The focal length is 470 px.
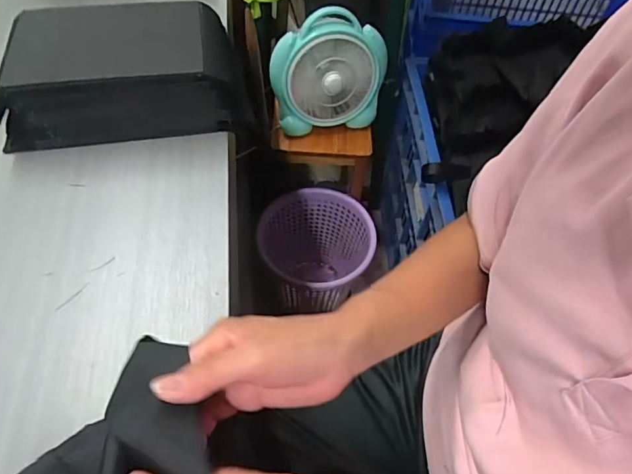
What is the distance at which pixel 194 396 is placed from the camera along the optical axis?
27.5 centimetres

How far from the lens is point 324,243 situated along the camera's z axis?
1.23 meters

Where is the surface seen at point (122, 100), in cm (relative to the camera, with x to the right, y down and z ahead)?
(-22.2, -15.7, 54.3)

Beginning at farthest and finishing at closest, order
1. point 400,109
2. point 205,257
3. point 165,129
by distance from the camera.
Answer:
point 400,109, point 165,129, point 205,257

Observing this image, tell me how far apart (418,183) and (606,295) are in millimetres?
828

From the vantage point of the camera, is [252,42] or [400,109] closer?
[252,42]

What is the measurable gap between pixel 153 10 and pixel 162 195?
0.720 feet

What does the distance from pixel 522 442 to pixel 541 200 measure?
0.15m

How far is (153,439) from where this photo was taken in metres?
0.27

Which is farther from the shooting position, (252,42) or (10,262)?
(252,42)

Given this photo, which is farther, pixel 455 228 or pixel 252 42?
pixel 252 42

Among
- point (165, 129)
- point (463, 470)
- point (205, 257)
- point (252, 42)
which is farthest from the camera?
point (252, 42)

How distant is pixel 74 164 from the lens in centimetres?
56.0

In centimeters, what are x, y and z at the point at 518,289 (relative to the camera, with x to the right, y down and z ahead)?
(13.0, 3.4, 30.1)

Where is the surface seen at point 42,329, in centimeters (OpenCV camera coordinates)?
(-26.2, 8.8, 44.7)

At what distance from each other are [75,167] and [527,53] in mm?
839

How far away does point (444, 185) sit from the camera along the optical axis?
0.86 metres

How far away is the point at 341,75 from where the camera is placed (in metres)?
0.96

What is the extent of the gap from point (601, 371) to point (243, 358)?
19.4cm

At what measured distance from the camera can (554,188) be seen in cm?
27.3

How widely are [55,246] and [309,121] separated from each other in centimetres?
62.9

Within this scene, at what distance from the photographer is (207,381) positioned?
0.28 metres

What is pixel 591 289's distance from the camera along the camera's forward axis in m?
0.24
